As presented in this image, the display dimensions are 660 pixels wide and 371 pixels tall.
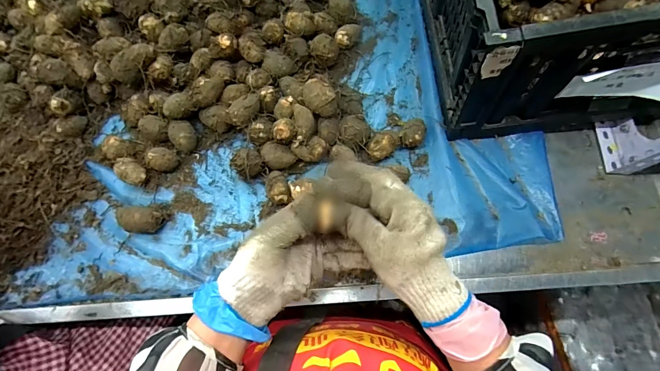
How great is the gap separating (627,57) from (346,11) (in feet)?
1.246

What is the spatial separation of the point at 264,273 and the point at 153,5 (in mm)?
480

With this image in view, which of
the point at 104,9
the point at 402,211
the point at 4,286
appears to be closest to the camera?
the point at 402,211

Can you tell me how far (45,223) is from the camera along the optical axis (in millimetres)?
500

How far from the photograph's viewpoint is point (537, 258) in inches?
18.79

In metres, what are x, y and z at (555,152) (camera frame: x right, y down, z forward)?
(0.341, -0.049, 0.518)

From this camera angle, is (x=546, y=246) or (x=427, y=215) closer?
(x=427, y=215)

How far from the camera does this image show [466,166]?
0.515 meters

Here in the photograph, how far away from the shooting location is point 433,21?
1.790 feet

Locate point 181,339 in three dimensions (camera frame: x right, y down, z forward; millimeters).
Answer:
(-128, 132, 296)

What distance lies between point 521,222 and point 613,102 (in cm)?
19.3

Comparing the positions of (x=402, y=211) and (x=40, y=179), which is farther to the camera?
(x=40, y=179)

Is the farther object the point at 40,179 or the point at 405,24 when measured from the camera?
the point at 405,24

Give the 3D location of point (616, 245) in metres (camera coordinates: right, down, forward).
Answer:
(0.398, 0.084, 0.478)

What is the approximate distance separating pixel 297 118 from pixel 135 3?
0.322 m

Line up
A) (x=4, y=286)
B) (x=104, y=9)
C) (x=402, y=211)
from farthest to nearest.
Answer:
1. (x=104, y=9)
2. (x=4, y=286)
3. (x=402, y=211)

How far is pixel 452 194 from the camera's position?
488 millimetres

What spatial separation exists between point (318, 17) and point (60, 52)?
0.400 m

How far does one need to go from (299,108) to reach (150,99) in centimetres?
23.3

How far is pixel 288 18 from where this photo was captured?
53.7 centimetres

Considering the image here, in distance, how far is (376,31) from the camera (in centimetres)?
58.9

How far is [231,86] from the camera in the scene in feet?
1.725

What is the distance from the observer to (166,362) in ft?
0.938
